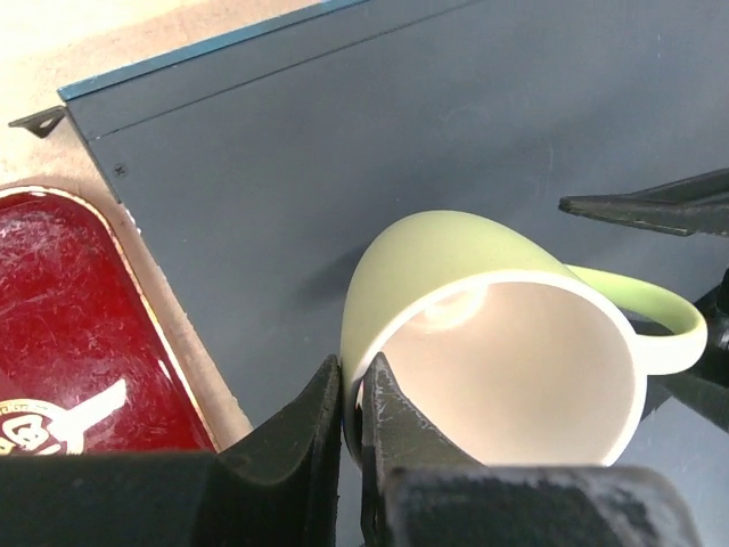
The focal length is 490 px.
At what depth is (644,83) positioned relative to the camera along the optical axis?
30.9 centimetres

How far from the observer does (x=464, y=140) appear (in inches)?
10.43

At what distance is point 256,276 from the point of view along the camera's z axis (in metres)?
0.235

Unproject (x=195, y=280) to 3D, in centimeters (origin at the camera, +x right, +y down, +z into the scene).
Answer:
(-7.6, 0.3, 22.4)

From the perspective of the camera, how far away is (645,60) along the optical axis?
305 mm

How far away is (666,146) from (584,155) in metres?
0.080

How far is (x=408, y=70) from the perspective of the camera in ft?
0.791

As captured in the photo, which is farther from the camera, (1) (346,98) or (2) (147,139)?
(1) (346,98)

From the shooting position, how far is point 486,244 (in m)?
0.135

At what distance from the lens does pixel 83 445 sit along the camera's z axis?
261 millimetres

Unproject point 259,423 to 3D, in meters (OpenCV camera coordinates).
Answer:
(-0.055, 0.078, 0.256)

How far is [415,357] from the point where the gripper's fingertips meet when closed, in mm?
58

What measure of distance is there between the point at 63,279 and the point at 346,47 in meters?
0.173

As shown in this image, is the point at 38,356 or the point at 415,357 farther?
the point at 38,356

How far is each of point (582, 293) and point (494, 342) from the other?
0.078 meters

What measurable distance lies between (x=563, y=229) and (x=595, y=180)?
39 mm

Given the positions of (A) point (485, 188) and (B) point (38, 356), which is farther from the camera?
(A) point (485, 188)

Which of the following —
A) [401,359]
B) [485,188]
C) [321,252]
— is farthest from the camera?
[485,188]

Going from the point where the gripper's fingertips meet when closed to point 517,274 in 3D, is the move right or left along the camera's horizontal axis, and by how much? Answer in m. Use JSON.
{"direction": "right", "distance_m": 0.038}

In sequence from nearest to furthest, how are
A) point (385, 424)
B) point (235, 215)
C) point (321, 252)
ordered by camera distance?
point (385, 424) < point (235, 215) < point (321, 252)

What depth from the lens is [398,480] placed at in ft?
0.106

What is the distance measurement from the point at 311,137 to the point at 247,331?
9.7 cm

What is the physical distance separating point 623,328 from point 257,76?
17.6 centimetres

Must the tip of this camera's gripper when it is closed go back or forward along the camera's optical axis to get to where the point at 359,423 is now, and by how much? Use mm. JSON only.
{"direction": "back", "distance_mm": 58}

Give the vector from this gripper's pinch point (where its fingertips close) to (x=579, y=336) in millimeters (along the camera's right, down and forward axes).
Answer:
(69, -6, 3)

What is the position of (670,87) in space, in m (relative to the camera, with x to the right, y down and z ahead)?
(0.206, -0.125, 0.320)

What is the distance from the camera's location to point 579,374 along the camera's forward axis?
153mm
